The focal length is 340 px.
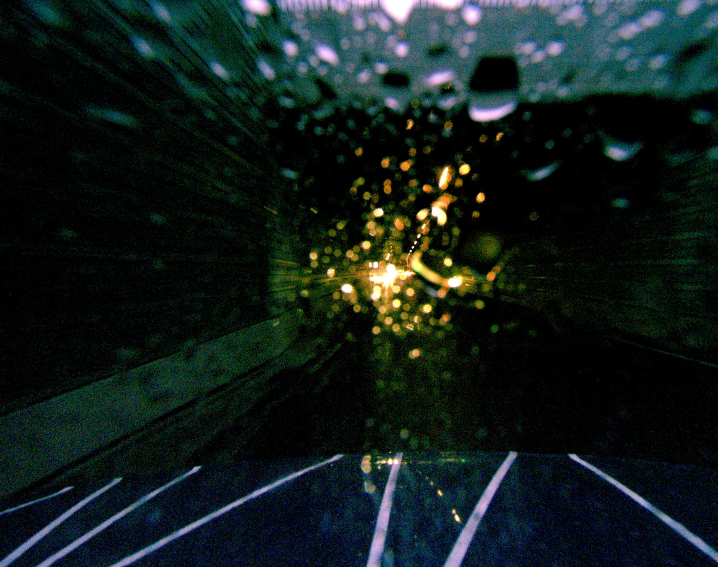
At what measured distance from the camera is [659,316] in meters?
6.74

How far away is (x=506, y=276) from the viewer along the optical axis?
702 inches

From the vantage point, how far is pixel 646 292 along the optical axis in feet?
23.0

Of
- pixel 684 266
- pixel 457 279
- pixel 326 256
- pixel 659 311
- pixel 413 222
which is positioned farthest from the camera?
pixel 457 279

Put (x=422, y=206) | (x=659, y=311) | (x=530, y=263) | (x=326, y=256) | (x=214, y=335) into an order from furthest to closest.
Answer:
(x=422, y=206), (x=530, y=263), (x=326, y=256), (x=659, y=311), (x=214, y=335)

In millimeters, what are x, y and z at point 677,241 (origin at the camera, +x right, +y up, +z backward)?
(6450, 856, -6124)

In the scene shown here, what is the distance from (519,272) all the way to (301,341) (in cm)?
1160

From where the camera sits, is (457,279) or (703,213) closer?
(703,213)

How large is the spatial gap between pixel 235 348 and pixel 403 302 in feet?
53.4

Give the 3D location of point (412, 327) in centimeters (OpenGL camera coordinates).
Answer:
(178, -146, -1110)

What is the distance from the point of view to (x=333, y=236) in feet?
44.8

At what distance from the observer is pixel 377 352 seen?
7638 mm

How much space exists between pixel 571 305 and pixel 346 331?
24.4 ft

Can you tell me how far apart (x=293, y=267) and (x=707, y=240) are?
854cm

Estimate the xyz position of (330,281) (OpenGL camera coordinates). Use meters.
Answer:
(-1.04, 0.07, -13.03)

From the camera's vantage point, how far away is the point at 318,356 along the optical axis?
744 centimetres

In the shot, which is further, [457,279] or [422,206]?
[457,279]

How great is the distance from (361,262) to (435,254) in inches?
1400

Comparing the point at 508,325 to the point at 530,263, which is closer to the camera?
the point at 508,325

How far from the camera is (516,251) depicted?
16116 millimetres

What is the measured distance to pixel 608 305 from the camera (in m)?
8.42

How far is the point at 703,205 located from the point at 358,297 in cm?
1713

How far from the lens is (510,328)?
986 cm
